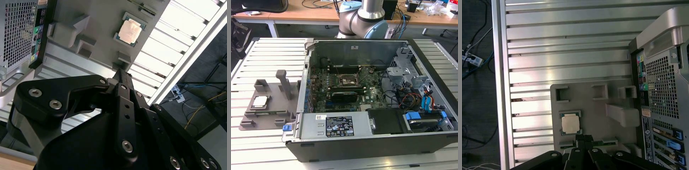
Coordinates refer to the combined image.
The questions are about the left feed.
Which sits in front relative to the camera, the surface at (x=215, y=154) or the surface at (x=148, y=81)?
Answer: The surface at (x=148, y=81)
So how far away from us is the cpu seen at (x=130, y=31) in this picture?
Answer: 31.2 cm
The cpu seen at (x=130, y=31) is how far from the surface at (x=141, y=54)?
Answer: 7.2 cm
